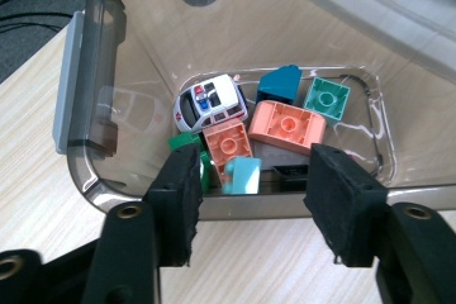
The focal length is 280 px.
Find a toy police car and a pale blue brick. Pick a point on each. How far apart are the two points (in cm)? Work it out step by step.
Toy police car: pixel (212, 101), depth ≈ 22.2 cm
Pale blue brick: pixel (242, 175), depth ≈ 20.9 cm
Difference across the image ≈ 6.3 cm
Depth difference = 22.2 - 20.9 = 1.3 cm
Total distance = √(difference across the image² + depth difference²) = √(6.3² + 1.3²) = 6.4 cm
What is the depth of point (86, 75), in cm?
14.0
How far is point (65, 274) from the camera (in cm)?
6.3
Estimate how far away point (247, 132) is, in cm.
25.3
